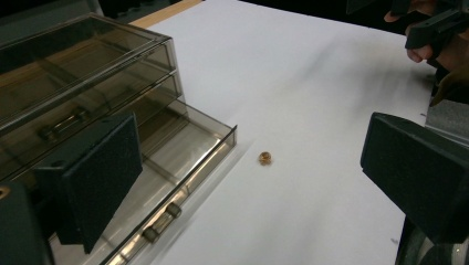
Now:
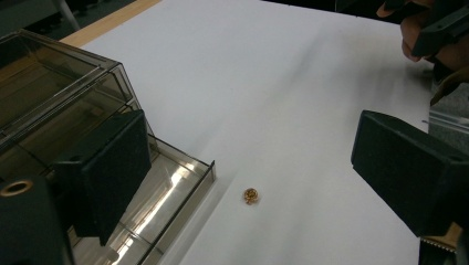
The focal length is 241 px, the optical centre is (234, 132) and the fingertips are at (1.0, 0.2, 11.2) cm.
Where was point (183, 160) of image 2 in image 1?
[209, 126]
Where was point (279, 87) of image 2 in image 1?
[294, 79]
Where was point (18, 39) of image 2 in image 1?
[88, 20]
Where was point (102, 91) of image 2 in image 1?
[148, 62]
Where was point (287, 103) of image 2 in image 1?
[300, 92]
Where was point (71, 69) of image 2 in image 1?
[125, 45]
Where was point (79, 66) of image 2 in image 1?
[134, 42]
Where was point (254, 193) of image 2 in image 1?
[268, 156]
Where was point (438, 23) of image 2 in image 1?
[426, 21]
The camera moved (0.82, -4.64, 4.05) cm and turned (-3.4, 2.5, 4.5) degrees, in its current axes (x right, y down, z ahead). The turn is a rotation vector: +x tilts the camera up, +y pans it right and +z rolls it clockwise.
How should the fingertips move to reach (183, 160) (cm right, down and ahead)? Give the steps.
Same point in image 1: (209, 126)
Lens distortion: small
Without the rotation = (209, 126) rotated by (3.4, -2.5, -4.5) degrees = (197, 114)
Shift in y = 114 - 160 = -46 px
Pixels from centre = 114 - 132 = -18 px
Depth = (focal length × move down - pixels from centre × move ahead) / shift = (241 × (-4.64) - (-18) × 4.05) / (-46) = (-1118.24 - (-72.9)) / (-46) = -1045.34 / (-46) = 22.7 cm
Right of the camera = (x - centre x) × depth / focal length = (183 - 234) × 22.7 / 241 = -4.8 cm
Down from the camera = (y - centre y) × depth / focal length = (160 - 132) × 22.7 / 241 = 2.6 cm
Offset = (right, down, depth) - fingertips = (-4.8, 2.6, 22.7) - (1.0, 0.2, 11.2) = (-5.8, 2.4, 11.5) cm
If I closed now, would that point be between the fingertips? no
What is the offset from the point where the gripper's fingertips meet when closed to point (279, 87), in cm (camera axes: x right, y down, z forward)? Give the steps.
Same point in image 1: (294, 79)
Lens distortion: small
Without the rotation = (294, 79) rotated by (3.4, -2.5, -4.5) degrees = (279, 60)
Shift in y = 60 - 87 = -27 px
Pixels from centre = 60 - 132 = -72 px
Depth = (focal length × move down - pixels from centre × move ahead) / shift = (241 × (-4.64) - (-72) × 4.05) / (-27) = (-1118.24 - (-291.6)) / (-27) = -826.64 / (-27) = 30.6 cm
Right of the camera = (x - centre x) × depth / focal length = (279 - 234) × 30.6 / 241 = 5.7 cm
Down from the camera = (y - centre y) × depth / focal length = (87 - 132) × 30.6 / 241 = -5.7 cm
Offset = (right, down, depth) - fingertips = (5.7, -5.7, 30.6) - (1.0, 0.2, 11.2) = (4.7, -5.9, 19.4) cm
If I closed now, would that point be between the fingertips? no
